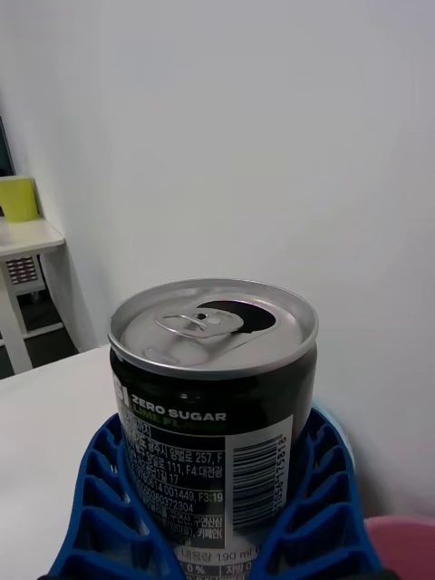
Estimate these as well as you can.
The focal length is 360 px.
**What distance separates pixel <339, 69> from the camera? Measure in cm.**
22.0cm

**What's the z-distance of pixel <364, 228> from the camera? Measure in cm.**
23.5cm

**Looking at this photo, what's the depth of pixel <343, 221>? Measure in cm.**
24.8cm

**Tell me how far into the scene pixel <419, 431> sits, measured from the camera. Measure in cm.**
23.8cm

**Work out how far pixel <419, 200> is from the camera's viewpoint. Measure in cm.**
20.0cm

